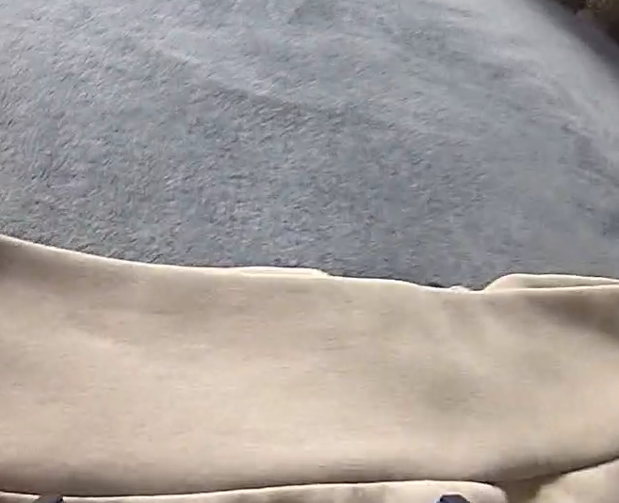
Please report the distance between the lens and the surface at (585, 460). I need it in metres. 0.242
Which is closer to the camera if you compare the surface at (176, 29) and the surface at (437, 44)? surface at (176, 29)
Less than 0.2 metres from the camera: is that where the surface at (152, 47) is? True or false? False
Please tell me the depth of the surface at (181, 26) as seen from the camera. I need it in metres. 0.469
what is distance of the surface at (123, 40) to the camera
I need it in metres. 0.428
